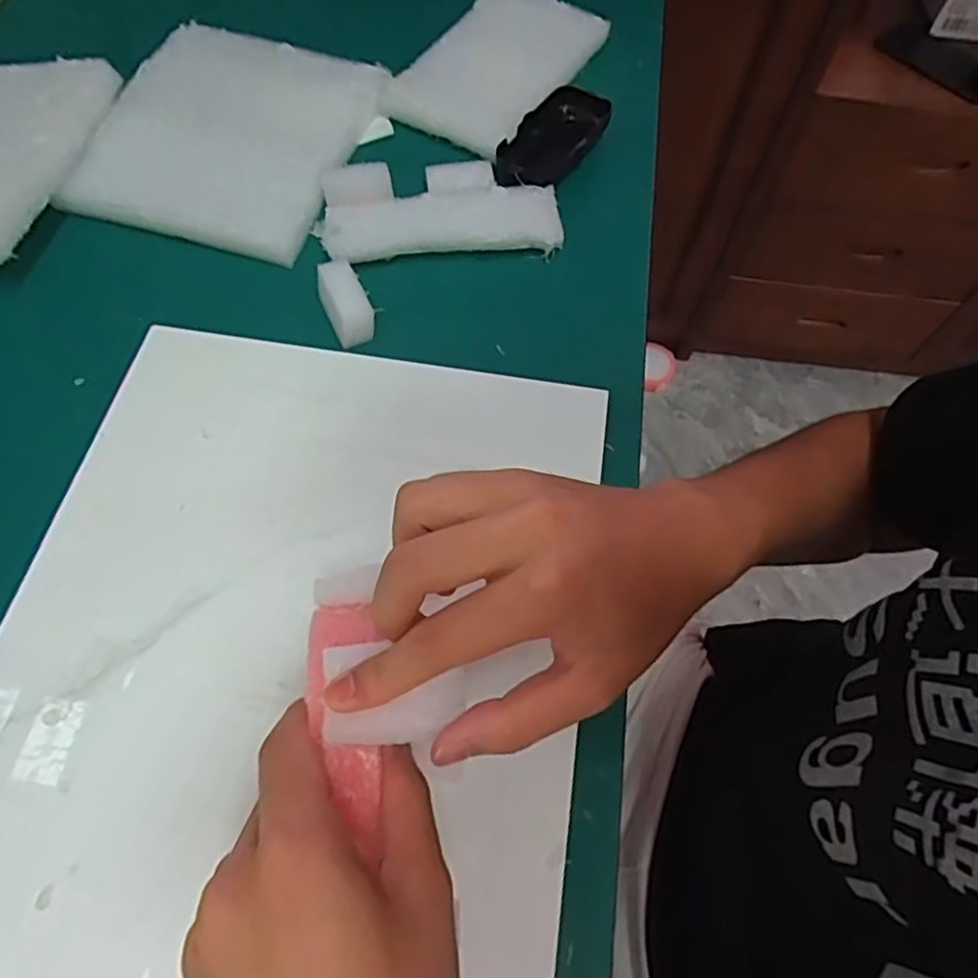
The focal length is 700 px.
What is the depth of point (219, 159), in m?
0.531
